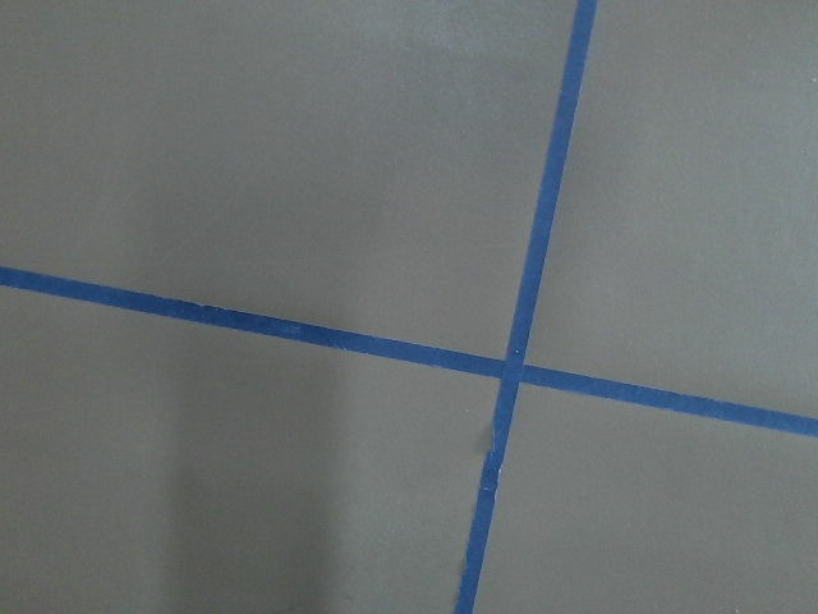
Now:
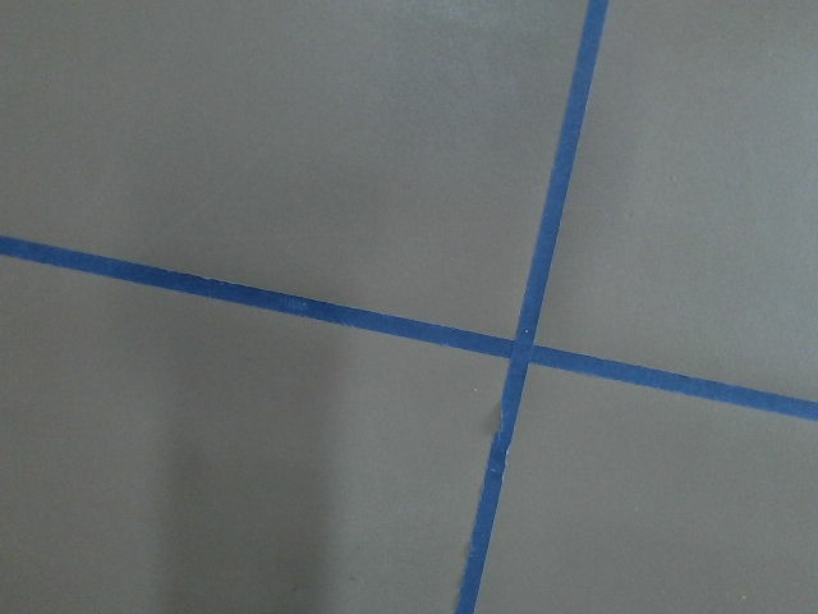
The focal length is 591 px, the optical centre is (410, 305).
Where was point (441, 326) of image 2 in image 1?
[432, 348]
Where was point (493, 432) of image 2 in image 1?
[486, 452]
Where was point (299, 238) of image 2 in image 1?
[291, 263]
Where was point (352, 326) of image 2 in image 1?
[344, 349]
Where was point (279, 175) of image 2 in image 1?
[270, 202]
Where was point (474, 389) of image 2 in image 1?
[466, 409]
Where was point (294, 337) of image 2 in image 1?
[288, 360]
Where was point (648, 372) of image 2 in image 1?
[638, 390]
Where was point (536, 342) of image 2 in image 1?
[526, 362]
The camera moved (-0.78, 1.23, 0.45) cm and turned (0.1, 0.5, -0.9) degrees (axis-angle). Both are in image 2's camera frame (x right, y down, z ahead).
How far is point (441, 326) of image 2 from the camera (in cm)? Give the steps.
Same point in image 1: (432, 348)
Lens distortion: small
Without the rotation = (432, 348) rotated by (-0.1, -0.5, 0.9) degrees = (426, 349)
Shift in y = 349 - 326 = 23 px
Pixels from centre = 349 - 305 = 44 px
Depth = (focal length * move down - pixels from centre * move ahead) / shift = (591 * 1.23 - 44 * 0.45) / 23 = (726.93 - 19.8) / 23 = 707.13 / 23 = 30.7 cm
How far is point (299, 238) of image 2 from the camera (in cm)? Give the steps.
Same point in image 1: (291, 263)
Lens distortion: small
Without the rotation = (291, 263) rotated by (-0.1, -0.5, 0.9) degrees = (286, 262)
Shift in y = 262 - 238 = 24 px
Pixels from centre = 262 - 305 = -43 px
Depth = (focal length * move down - pixels from centre * move ahead) / shift = (591 * 1.23 - (-43) * 0.45) / 24 = (726.93 - (-19.35)) / 24 = 746.28 / 24 = 31.1 cm
